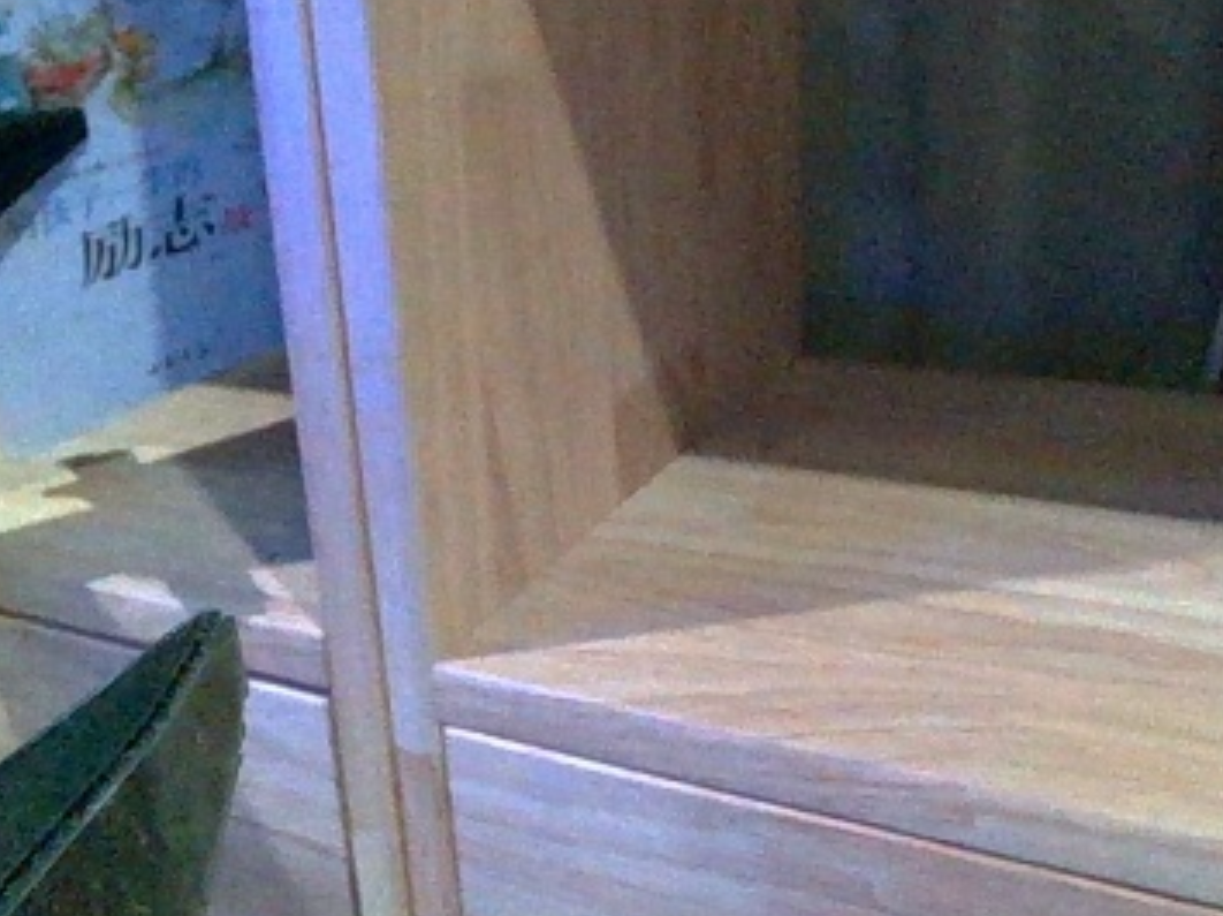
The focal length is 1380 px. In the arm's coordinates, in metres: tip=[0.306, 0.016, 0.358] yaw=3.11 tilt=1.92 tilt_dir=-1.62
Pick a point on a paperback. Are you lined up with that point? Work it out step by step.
Paperback: pixel (95, 205)
Where the gripper would land if lowered vertically: below the image
Error right in the image ≈ -0.212 m
Error up in the image ≈ 0.385 m
Image right, in the arm's axes = (cos(yaw), sin(yaw)) = (cos(3.11), sin(3.11)) = (-1.000, 0.032)
Image up, in the arm's axes = (-sin(yaw), cos(yaw)) = (-0.032, -1.000)
Move = error right × image right + error up × image up = -0.212 × (-1.000, 0.032) + 0.385 × (-0.032, -1.000) = (0.200, -0.392) m
Target = tip + move = (0.306, 0.016) + (0.200, -0.392) = (0.506, -0.376) m
Length of the move = √(0.200² + (-0.392)²) = 0.440 m
Lined up (within 0.02 m)? 0.440 ≥ 0.02, so no
